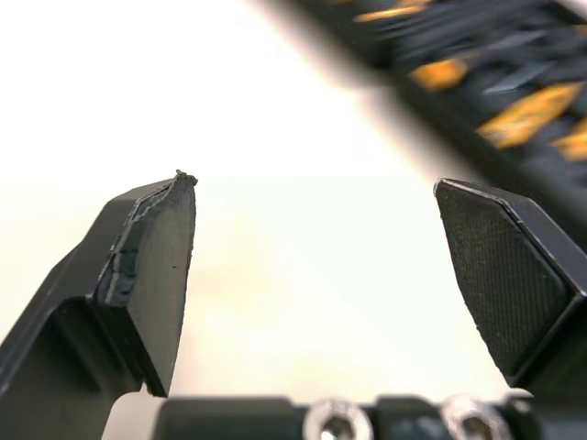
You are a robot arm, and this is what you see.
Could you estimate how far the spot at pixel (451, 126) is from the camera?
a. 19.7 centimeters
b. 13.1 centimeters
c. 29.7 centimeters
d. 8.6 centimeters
a. 19.7 centimeters
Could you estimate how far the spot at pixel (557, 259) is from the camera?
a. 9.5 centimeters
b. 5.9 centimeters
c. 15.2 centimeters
b. 5.9 centimeters
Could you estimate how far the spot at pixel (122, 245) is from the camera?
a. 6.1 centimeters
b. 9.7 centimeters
a. 6.1 centimeters
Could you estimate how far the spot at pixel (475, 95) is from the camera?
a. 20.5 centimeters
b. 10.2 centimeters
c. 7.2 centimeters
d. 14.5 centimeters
a. 20.5 centimeters
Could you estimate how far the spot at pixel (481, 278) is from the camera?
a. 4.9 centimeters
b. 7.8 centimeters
b. 7.8 centimeters
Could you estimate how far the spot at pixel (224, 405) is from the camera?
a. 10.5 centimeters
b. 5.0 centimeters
b. 5.0 centimeters
